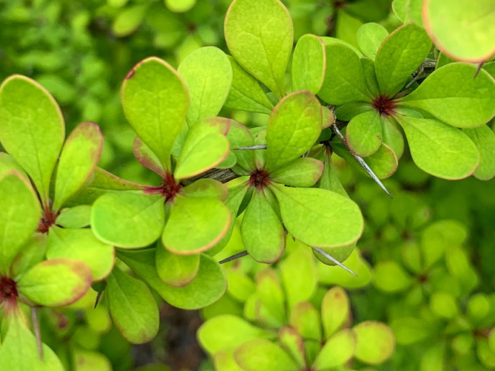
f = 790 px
1. how big is the thorn located at <362, 162> lengthwise
Answer in a sentence.
The length of the thorn located at <362, 162> is about 1.8 cm.
2. depth from camera for the thorn located at <362, 162>
Answer in a sentence.
The estimated depth of the thorn located at <362, 162> from the camera is 15.0 cm.
